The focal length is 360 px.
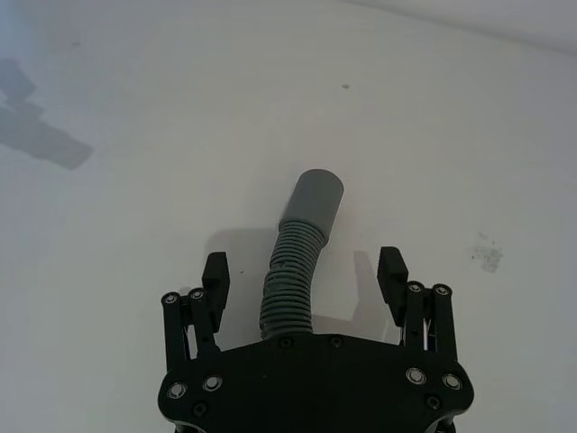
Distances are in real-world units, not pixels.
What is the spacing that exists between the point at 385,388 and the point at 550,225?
0.14 m

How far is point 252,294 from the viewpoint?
0.536ft

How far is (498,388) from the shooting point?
13.0 centimetres

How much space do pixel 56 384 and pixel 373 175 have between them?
181 mm

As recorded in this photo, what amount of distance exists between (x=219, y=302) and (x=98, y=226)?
8.8 centimetres

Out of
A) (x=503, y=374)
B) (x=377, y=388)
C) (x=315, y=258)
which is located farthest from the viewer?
(x=315, y=258)

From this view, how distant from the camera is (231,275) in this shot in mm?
169

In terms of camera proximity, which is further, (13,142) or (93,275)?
(13,142)

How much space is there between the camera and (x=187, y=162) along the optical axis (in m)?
0.22

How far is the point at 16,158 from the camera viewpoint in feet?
0.73

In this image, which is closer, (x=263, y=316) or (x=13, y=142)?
(x=263, y=316)

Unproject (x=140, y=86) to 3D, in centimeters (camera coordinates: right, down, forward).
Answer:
(-11.7, -10.1, 27.4)

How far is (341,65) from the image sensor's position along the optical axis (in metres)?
0.28

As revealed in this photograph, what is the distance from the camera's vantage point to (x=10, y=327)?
15.8cm

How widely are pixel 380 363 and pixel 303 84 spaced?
8.66 inches

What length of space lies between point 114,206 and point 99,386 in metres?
0.10

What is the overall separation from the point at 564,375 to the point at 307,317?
0.10 m

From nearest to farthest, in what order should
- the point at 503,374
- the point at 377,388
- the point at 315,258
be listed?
the point at 377,388 → the point at 503,374 → the point at 315,258

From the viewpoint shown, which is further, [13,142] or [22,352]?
[13,142]

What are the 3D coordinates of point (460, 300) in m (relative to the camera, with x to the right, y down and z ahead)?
(0.073, 0.036, 0.152)

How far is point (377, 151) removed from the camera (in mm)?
219

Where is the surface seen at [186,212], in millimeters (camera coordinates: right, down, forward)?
(-57, -2, 194)

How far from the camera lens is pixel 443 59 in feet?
0.94
